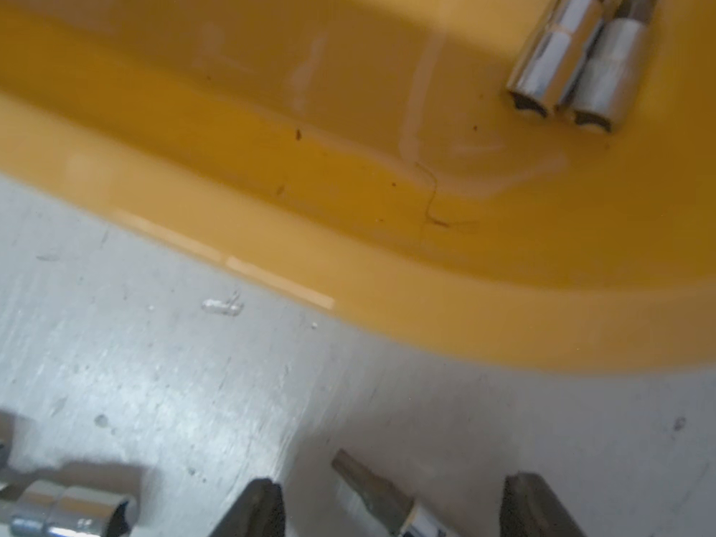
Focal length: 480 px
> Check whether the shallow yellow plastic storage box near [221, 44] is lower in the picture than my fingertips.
No.
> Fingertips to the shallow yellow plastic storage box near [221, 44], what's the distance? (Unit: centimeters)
Approx. 9.1 centimeters.
